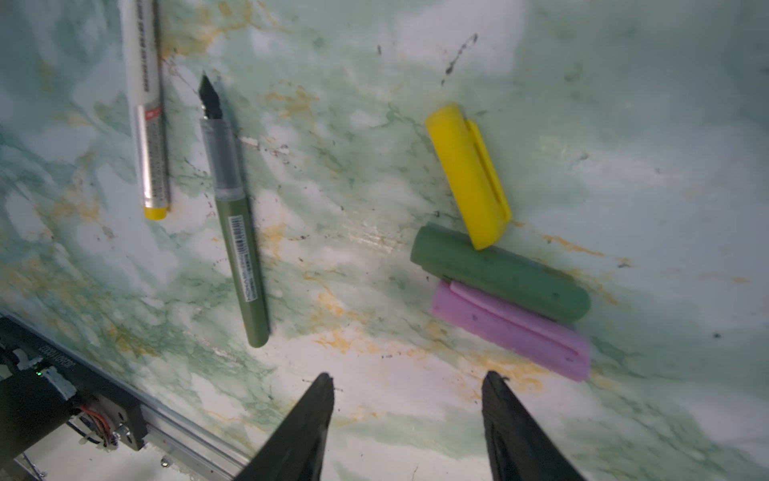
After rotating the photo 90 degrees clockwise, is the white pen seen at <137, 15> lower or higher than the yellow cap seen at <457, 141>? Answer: Higher
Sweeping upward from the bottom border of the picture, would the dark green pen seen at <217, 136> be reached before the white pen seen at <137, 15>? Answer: Yes
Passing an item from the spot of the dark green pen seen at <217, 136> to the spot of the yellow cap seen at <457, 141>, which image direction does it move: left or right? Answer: Right
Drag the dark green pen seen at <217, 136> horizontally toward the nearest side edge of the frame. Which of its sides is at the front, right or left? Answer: Left
